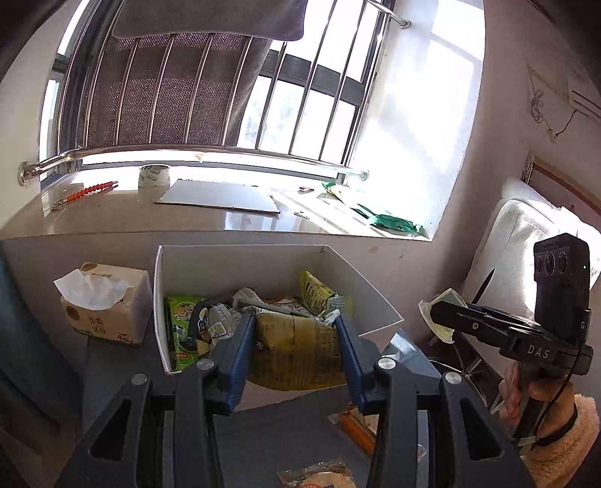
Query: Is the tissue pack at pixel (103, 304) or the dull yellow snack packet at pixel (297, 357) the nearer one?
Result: the dull yellow snack packet
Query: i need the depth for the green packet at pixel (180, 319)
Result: approx. 0.290 m
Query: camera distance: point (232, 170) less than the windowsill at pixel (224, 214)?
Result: nope
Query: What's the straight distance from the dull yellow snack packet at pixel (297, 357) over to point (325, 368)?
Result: approx. 0.017 m
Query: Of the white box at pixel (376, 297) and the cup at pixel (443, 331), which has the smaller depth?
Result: the cup
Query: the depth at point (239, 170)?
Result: approx. 0.834 m
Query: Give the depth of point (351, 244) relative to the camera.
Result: approx. 0.518 m
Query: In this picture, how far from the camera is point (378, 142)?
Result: approx. 0.855 m
